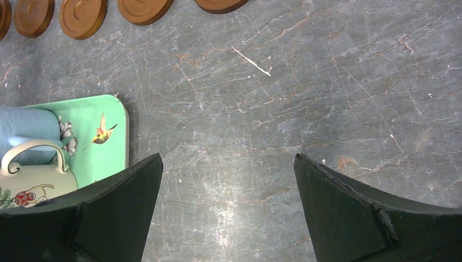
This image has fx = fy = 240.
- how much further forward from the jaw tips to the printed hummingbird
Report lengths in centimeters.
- approx. 15.8 cm
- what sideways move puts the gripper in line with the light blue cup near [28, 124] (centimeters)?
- left: 32.0 cm
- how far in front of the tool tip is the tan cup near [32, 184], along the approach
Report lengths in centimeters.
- approx. 7.2 cm
